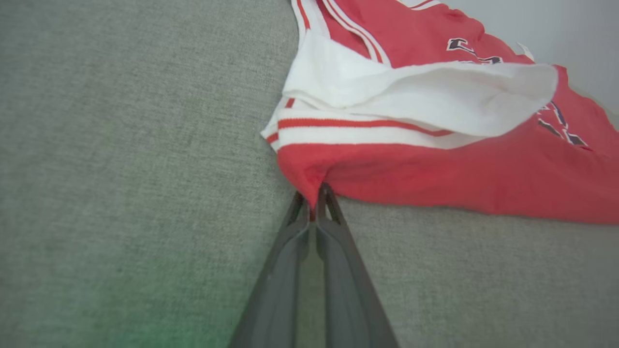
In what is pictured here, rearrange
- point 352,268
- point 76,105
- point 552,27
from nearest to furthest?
point 352,268, point 76,105, point 552,27

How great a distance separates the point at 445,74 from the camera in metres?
0.11

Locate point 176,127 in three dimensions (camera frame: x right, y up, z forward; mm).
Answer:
(-59, 25, 102)

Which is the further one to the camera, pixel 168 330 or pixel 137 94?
pixel 137 94

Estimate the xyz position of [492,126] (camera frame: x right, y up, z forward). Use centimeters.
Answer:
(9.0, 2.9, 11.2)

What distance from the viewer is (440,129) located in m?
0.12

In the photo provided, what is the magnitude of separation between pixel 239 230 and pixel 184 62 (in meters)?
0.09

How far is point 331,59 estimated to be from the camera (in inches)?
4.71

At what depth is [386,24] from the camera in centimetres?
19.4

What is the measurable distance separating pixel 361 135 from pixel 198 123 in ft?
0.24

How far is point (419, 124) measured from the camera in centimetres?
11.2

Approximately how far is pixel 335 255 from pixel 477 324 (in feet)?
0.31

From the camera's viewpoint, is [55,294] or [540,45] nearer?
[55,294]

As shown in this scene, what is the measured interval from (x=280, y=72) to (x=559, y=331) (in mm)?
220

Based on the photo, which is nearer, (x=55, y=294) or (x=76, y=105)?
(x=55, y=294)

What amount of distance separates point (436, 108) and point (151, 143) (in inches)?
5.10

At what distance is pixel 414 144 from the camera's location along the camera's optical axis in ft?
0.36

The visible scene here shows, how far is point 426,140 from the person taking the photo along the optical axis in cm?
11.4

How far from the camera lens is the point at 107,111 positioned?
9.6 centimetres

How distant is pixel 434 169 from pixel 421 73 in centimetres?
4.7

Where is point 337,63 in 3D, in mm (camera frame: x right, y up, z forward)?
(14, 64, 121)

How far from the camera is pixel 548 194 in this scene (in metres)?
0.14

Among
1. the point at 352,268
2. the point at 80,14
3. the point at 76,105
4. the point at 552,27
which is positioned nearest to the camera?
the point at 352,268
